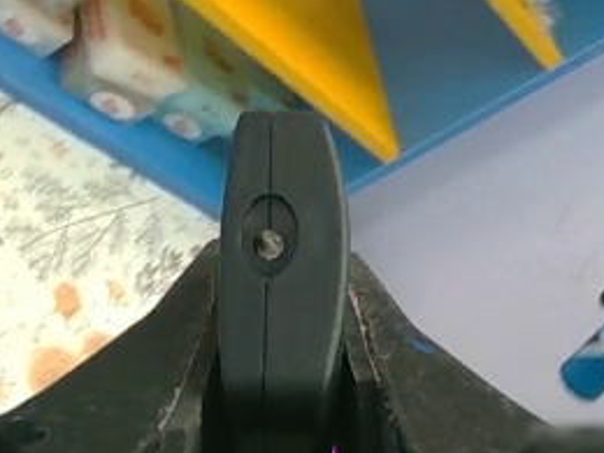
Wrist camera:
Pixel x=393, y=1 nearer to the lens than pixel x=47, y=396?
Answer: No.
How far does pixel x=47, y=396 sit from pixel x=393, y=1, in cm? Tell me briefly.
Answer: About 69 centimetres, straight-line.
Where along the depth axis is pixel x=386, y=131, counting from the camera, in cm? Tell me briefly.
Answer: Approximately 67 centimetres.
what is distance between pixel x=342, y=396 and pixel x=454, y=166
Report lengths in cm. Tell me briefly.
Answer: Just about 74 centimetres.
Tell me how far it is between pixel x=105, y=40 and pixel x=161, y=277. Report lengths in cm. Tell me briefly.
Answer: The distance is about 16 centimetres.
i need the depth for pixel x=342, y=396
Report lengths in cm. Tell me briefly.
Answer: 9 centimetres or so.
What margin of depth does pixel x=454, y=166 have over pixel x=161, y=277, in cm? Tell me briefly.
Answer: My estimate is 21 centimetres.
